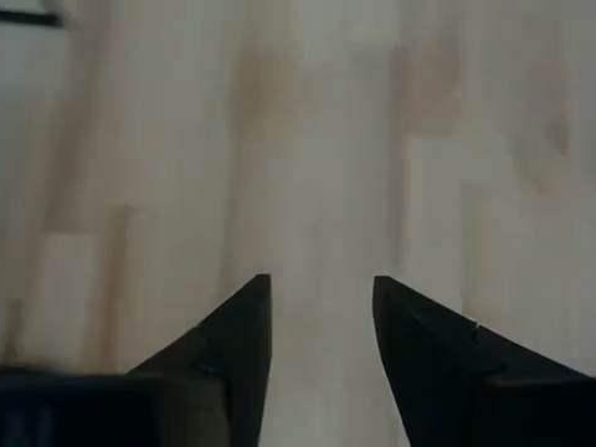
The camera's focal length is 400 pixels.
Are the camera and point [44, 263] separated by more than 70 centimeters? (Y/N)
N
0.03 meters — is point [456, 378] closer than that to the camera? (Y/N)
N
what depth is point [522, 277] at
Its depth is about 31.9 centimeters.
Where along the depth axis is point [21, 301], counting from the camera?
Approximately 27.9 centimeters.
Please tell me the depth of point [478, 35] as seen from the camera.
It's about 35.4 centimeters away.
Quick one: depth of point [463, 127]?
That's 33.7 centimeters.
